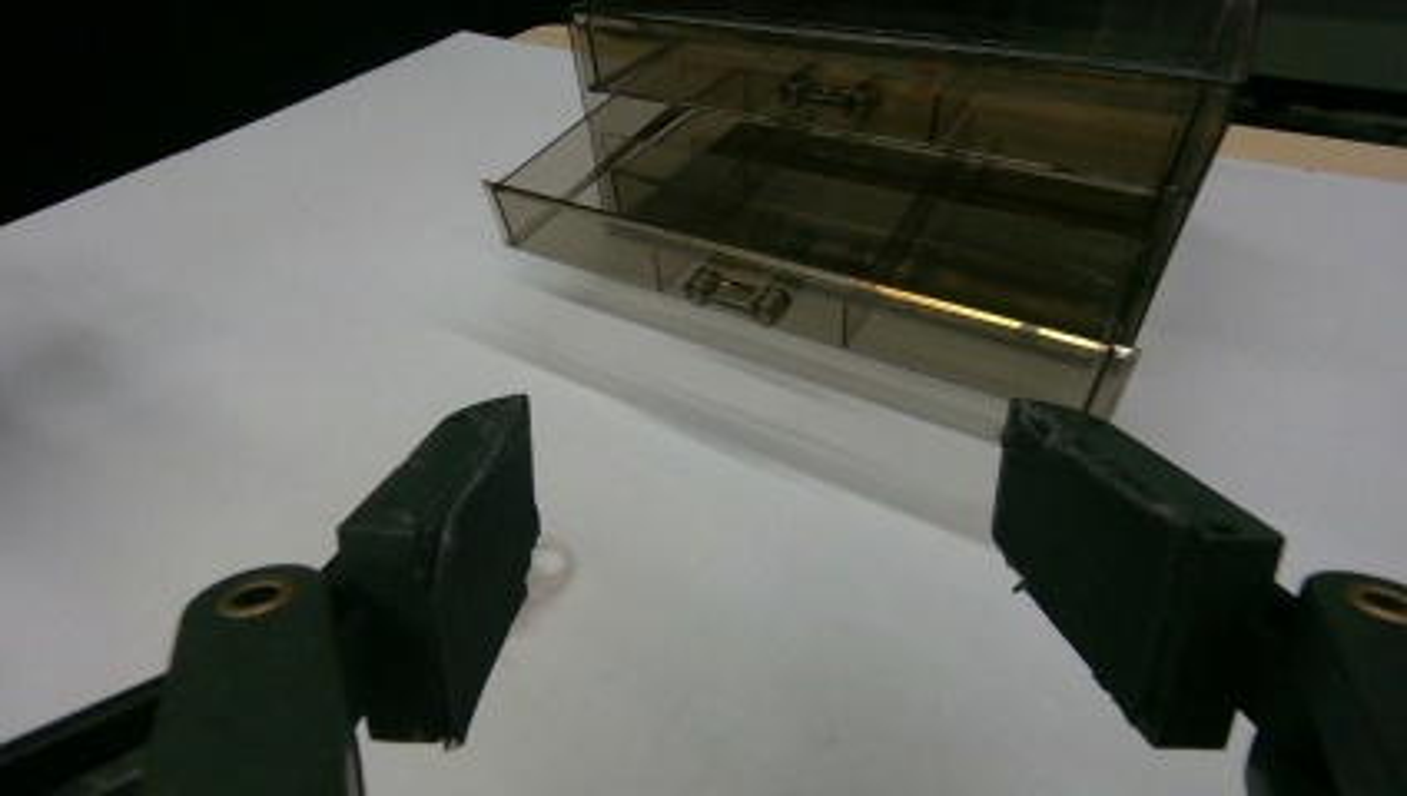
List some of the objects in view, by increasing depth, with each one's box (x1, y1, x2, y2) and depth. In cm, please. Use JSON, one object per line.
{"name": "small white ring", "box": [528, 534, 574, 597], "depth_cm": 22.5}
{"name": "transparent plastic drawer organizer", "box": [488, 0, 1254, 415], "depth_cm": 25.3}

